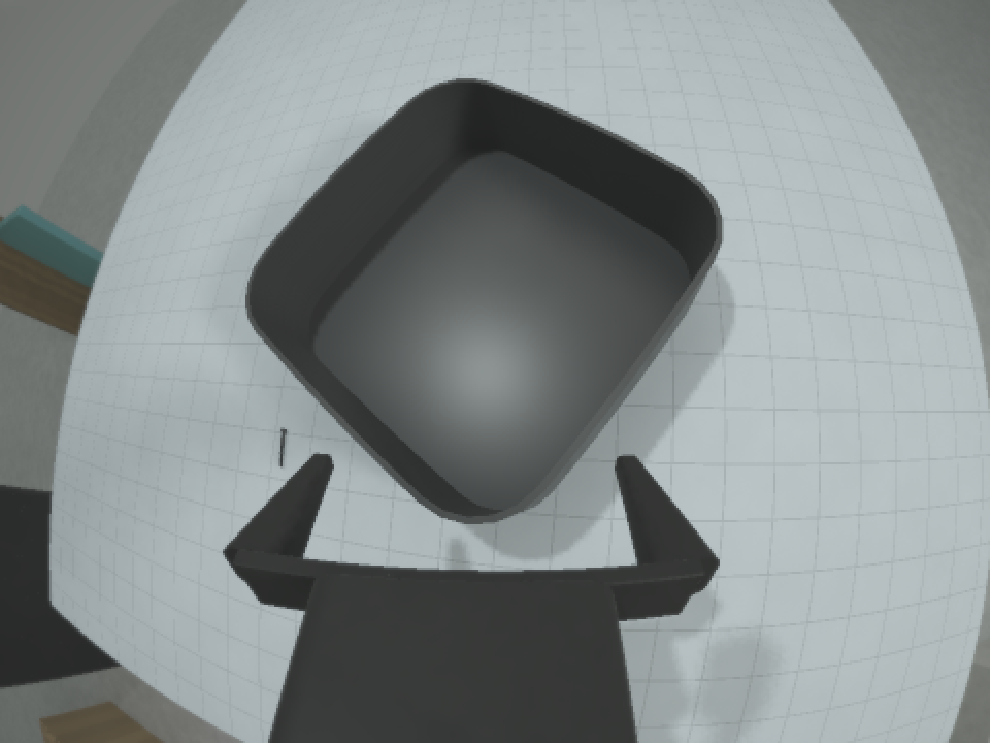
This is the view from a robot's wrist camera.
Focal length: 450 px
Laterally, pixel (547, 36) lies away from the gripper tips by 6 cm to the right.
In the left-right direction, pixel (846, 333) is displaced from the claw by 24 cm to the right.
Pixel (215, 465) lies to the gripper's left.
